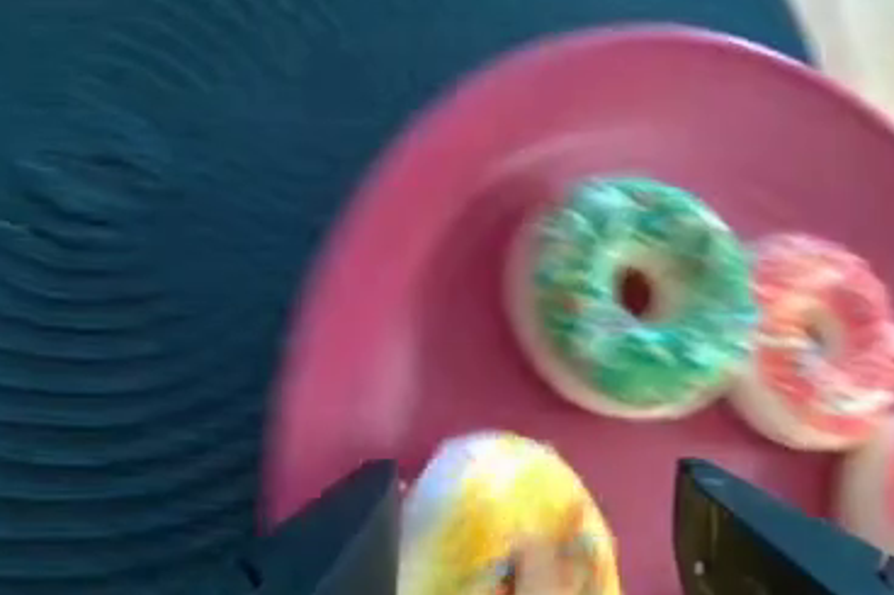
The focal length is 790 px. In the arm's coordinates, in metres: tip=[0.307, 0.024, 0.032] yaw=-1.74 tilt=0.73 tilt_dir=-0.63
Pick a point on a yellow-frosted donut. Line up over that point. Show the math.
Yellow-frosted donut: at (508, 571)
Going straight down, the gripper lands at: (545, 489)
Offset right in the picture ≈ -0.006 m
Offset up in the picture ≈ -0.011 m
Picture right, in the arm's axes = (cos(yaw), sin(yaw)) = (cos(-1.74), sin(-1.74)) = (-0.168, -0.986)
Picture up, in the arm's axes = (-sin(yaw), cos(yaw)) = (0.986, -0.168)
Move = offset right · picture right + offset up · picture up = -0.006 · (-0.168, -0.986) + (-0.011) · (0.986, -0.168) = (-0.010, 0.008) m
New position = tip + move = (0.307, 0.024) + (-0.010, 0.008) = (0.297, 0.032) m
Length of the move = √((-0.010)² + 0.008²) = 0.013 m
Lined up to begin with (within 0.02 m)? 0.013 < 0.02, so yes
